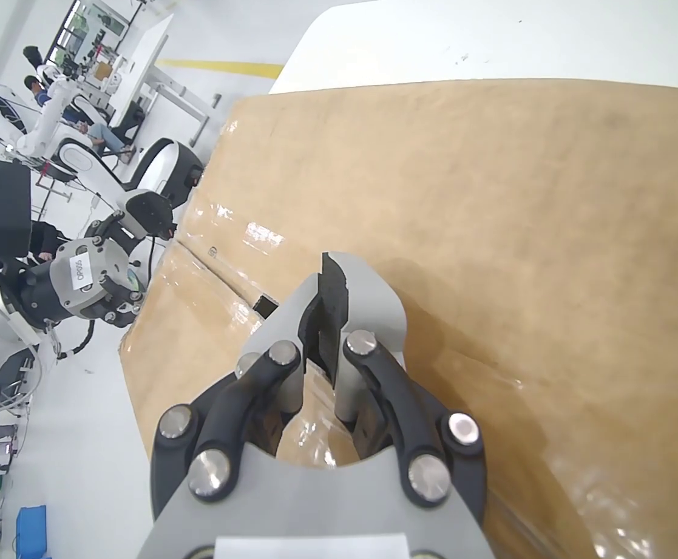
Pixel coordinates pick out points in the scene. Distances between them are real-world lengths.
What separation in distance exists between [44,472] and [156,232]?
152.72 inches

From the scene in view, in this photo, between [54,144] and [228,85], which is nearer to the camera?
[54,144]

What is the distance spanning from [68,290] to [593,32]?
1.671 ft

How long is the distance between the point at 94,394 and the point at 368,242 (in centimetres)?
288.7

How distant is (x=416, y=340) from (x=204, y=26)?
4.39 m

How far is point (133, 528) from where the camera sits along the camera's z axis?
141.3 cm

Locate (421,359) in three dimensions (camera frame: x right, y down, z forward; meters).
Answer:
(0.030, 0.030, 0.109)

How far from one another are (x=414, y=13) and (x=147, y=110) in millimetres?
4214

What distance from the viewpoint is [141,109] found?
10.691 feet

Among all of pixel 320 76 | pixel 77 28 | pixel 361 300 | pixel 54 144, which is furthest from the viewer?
pixel 77 28

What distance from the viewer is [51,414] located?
261.6cm

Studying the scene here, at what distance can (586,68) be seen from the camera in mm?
218

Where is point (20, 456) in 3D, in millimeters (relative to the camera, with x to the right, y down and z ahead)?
(-3855, 2152, 3038)

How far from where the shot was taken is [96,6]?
386.6 cm

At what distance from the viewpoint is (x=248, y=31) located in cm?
224.8

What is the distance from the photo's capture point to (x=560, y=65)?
23.2cm

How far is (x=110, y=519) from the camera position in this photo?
1580mm

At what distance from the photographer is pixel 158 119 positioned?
2.99 meters

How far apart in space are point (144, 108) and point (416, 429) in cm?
456.5

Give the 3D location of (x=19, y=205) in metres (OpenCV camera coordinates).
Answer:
(-0.232, -0.053, 0.186)

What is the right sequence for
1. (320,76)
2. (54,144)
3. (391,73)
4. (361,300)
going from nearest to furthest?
(361,300) → (391,73) → (320,76) → (54,144)

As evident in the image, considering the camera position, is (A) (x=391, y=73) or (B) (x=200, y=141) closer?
(A) (x=391, y=73)

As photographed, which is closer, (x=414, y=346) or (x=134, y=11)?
(x=414, y=346)
